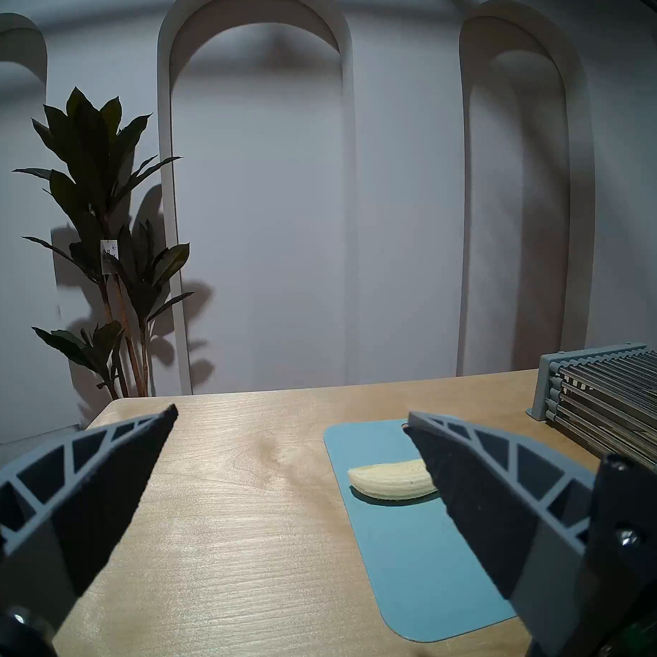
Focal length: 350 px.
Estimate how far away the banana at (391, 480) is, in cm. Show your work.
Actual size ≈ 3.4 cm
Opposite edges: (389, 462), (394, 501)
Apparent size = √((394 - 389)² + (501 - 462)²) = 39 px
Depth = focal length × actual size / apparent size = 350 × 3.4 / 39 = 30.5 cm
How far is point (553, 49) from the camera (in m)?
1.48
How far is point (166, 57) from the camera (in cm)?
135.5
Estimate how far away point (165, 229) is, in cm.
138.9
